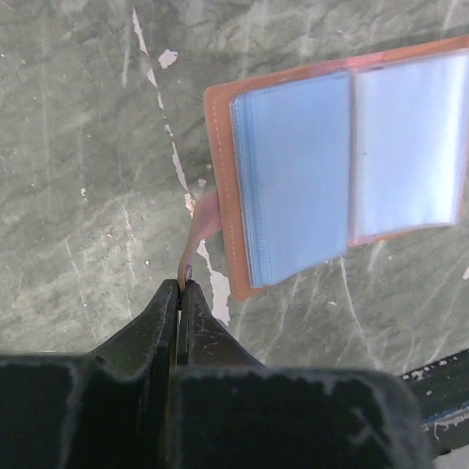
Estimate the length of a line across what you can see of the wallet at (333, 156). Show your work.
Actual span: about 10.4 cm
Edges: (314, 65), (353, 245)
Span in the image = sqrt((353 - 314)^2 + (245 - 65)^2) = 184 px
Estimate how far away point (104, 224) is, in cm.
19.9
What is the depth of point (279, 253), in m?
0.21
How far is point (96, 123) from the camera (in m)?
0.18
